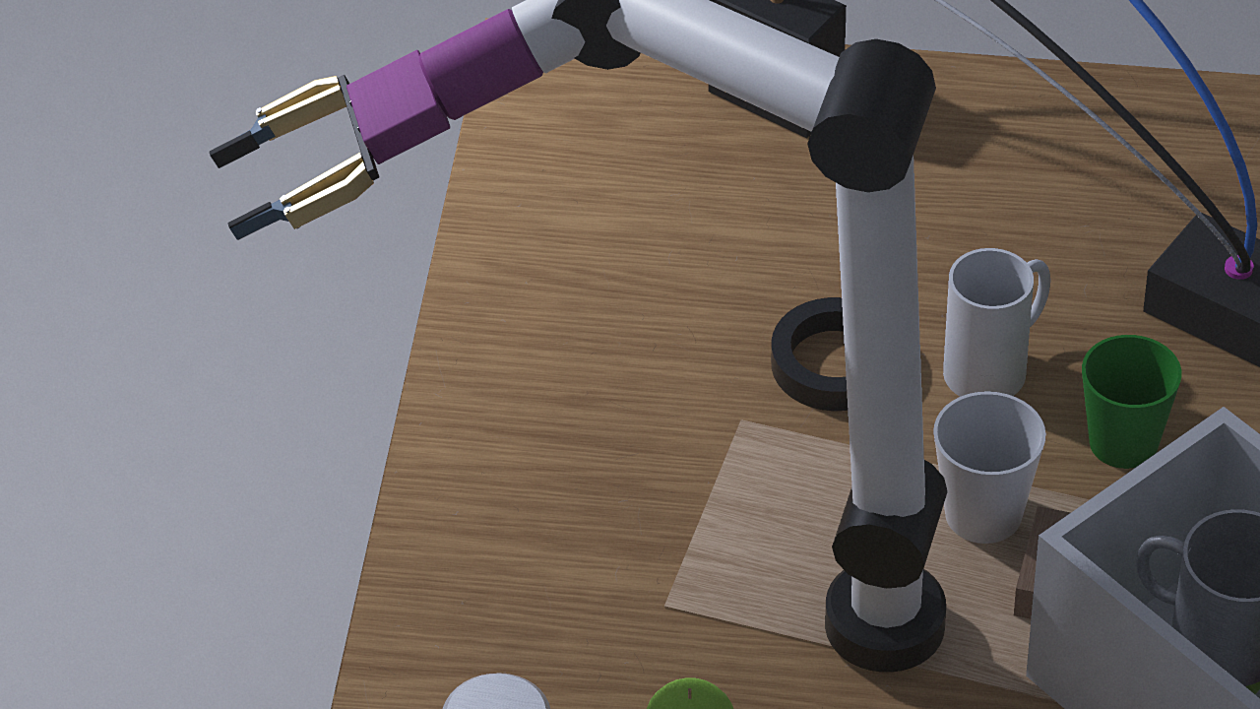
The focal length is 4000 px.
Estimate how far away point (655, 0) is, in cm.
292.8
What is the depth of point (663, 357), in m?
3.384
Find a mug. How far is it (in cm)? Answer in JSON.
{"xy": [991, 320], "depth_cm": 327.0}
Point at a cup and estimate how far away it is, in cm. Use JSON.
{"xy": [987, 463], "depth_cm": 325.8}
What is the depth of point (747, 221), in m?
3.495
